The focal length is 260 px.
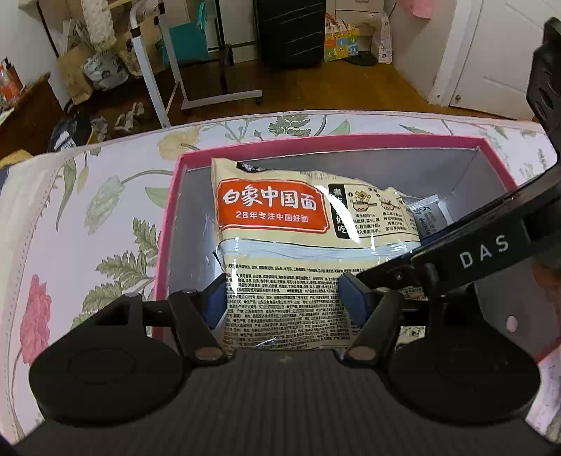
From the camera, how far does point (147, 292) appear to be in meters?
0.24

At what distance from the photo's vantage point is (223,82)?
3.627ft

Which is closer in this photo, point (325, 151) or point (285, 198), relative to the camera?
point (285, 198)

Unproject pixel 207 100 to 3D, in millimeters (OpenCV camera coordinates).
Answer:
(-344, -527, 1066)

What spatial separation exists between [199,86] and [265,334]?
1304mm

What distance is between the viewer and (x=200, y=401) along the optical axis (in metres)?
0.04

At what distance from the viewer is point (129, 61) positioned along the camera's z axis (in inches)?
37.41

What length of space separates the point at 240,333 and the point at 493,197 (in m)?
0.25

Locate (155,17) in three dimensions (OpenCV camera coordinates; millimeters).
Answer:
(-486, -755, 683)

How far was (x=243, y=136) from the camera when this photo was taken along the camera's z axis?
35.4cm

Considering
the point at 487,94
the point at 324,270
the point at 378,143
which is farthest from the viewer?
the point at 487,94

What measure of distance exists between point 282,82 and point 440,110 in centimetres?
85.1

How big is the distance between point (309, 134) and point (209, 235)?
20.3 centimetres

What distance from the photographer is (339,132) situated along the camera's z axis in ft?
1.17

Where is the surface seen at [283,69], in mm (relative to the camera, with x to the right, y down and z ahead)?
(-3, -829, 1309)

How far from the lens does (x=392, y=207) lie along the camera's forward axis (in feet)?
0.58

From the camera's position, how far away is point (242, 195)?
15.3 centimetres

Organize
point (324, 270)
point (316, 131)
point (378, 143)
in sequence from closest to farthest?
point (324, 270)
point (378, 143)
point (316, 131)

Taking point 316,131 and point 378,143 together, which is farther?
point 316,131

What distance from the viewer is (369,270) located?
13.3 centimetres

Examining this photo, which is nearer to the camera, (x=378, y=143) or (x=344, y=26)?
(x=378, y=143)

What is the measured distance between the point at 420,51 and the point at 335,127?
1.23m

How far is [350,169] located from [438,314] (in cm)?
16.6
